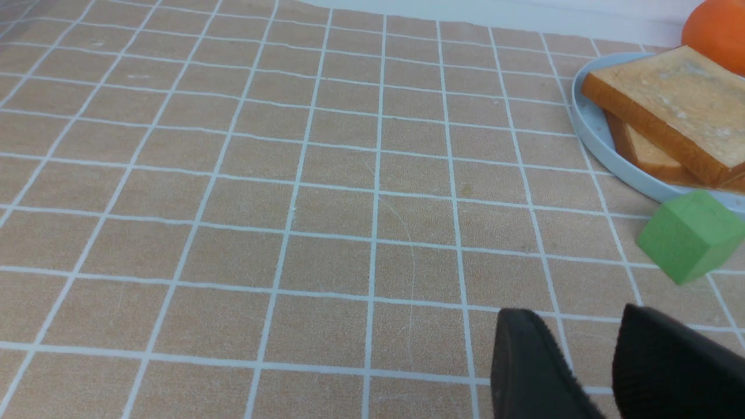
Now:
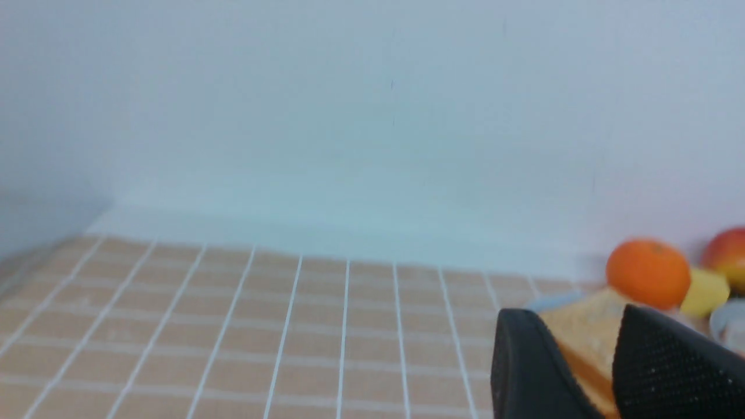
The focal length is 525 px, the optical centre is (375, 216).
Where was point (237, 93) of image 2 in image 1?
out of view
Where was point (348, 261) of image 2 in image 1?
[385, 15]
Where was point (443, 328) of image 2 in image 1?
[490, 87]
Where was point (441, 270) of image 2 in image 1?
[491, 28]
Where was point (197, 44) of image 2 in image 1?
out of view
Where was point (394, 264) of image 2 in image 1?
[438, 20]
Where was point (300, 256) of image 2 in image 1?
[330, 9]
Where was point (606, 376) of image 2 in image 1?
[674, 131]
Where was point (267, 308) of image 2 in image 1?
[296, 61]
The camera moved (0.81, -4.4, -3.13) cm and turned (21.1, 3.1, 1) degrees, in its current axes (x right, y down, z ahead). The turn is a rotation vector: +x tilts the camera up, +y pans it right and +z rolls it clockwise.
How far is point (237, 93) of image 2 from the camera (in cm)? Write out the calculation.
Match in image 1: out of view, so can't triangulate
Estimated depth ≈ 52.5 cm
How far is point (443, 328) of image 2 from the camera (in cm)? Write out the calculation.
Match in image 1: (490, 87)
Lens distortion: small
Corrected for the turn = (490, 87) rotated by (-21.1, -3.1, -1) degrees = (458, 282)
Shift in y = 282 - 328 = -46 px
Pixels from centre = 282 - 216 = 66 px
Depth = (focal length * move down - pixels from centre * move ahead) / shift = (525 * (-4.4) - 66 * (-3.13)) / (-46) = (-2310 - (-206.58)) / (-46) = -2103.42 / (-46) = 45.7 cm
